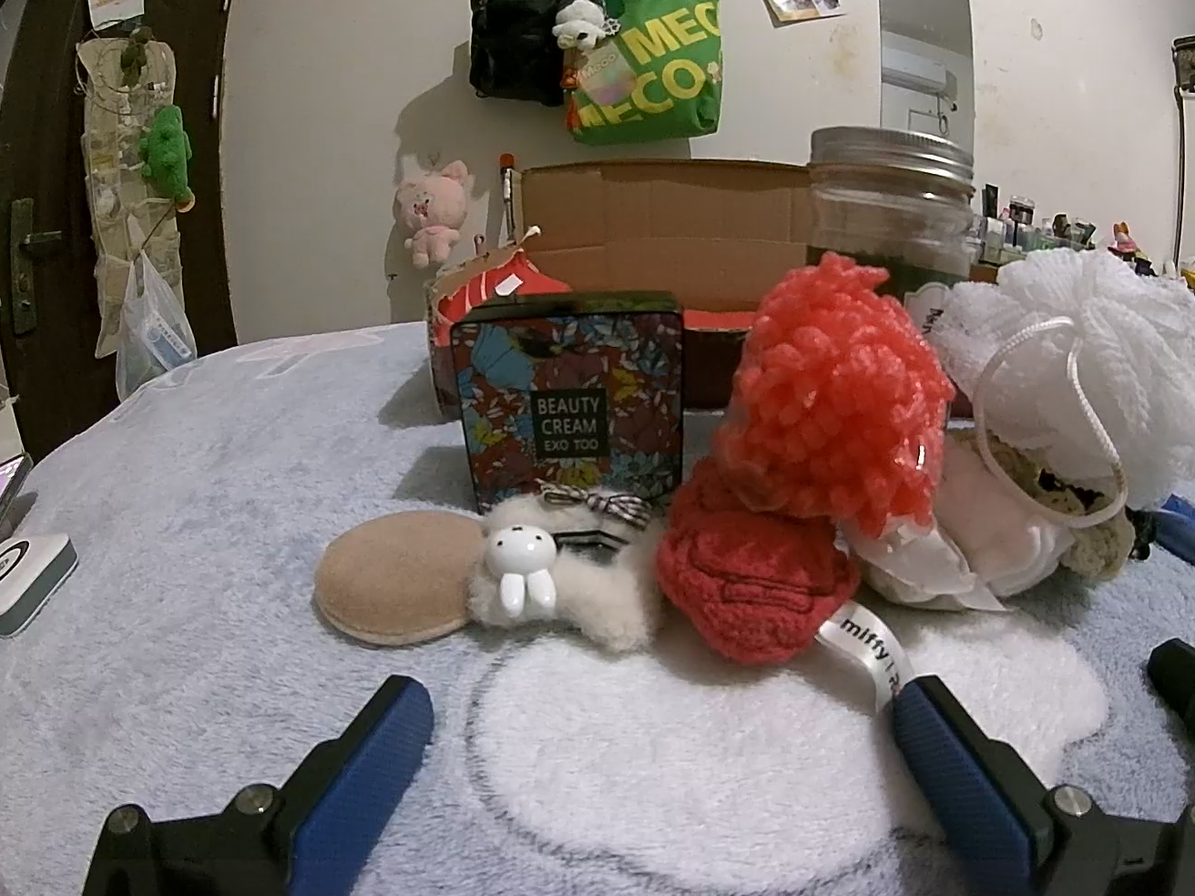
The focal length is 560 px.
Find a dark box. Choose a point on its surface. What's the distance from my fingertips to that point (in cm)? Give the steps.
Where the fingertips would meet: pixel (661, 667), depth ≈ 13.1 cm
Dark box: pixel (567, 381), depth ≈ 15.6 cm
Ahead = object depth − fingertip depth = 15.6 − 13.1 = 2.5 cm
Right of the fingertips ≈ -2.7 cm
Down from the fingertips ≈ -7.5 cm
Distance = √(ahead² + right² + down²) = √(2.5² + (-2.7)² + (-7.5)²) = 8.4 cm
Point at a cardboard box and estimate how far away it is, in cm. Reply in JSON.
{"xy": [704, 229], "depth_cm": 43.4}
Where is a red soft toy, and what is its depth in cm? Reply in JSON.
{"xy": [841, 393], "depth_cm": 9.8}
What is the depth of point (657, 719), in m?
0.109
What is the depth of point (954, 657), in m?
0.120
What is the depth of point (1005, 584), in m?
0.130
